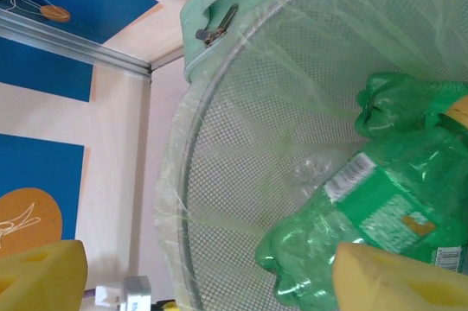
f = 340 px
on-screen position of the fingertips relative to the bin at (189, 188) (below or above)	below
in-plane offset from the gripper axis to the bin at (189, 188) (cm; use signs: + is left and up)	(1.4, -8.1)
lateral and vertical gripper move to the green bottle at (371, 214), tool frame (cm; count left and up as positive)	(-9.6, -5.9)
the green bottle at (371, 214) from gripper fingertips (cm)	14.4
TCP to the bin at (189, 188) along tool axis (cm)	14.6
